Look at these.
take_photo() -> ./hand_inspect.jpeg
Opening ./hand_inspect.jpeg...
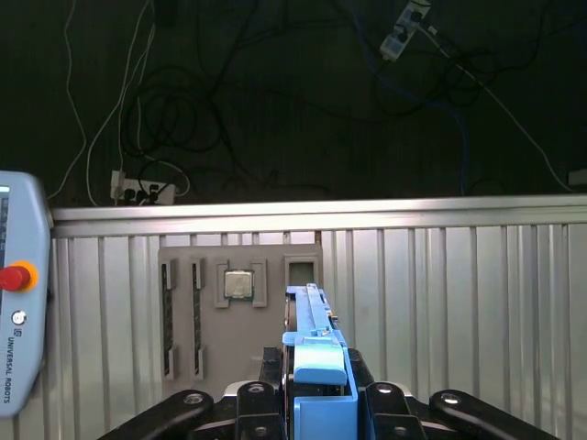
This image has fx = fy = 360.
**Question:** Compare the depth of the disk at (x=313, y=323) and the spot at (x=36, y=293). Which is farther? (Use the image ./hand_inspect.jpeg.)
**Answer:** The spot at (x=36, y=293).

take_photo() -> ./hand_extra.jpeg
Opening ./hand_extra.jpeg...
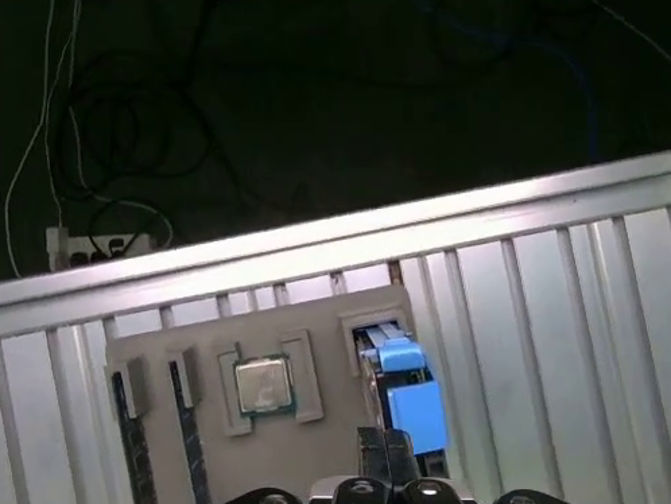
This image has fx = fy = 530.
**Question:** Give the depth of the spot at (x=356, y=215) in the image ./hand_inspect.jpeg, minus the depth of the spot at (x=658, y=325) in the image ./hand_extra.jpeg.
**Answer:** 100 millimetres.

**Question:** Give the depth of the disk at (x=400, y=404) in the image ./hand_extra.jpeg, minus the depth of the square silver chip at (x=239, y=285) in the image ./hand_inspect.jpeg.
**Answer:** -236 millimetres.

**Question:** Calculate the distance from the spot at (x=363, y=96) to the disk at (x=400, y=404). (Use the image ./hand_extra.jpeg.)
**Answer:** 1074 millimetres.

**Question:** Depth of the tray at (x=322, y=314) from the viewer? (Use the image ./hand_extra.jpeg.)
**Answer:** 358 millimetres.

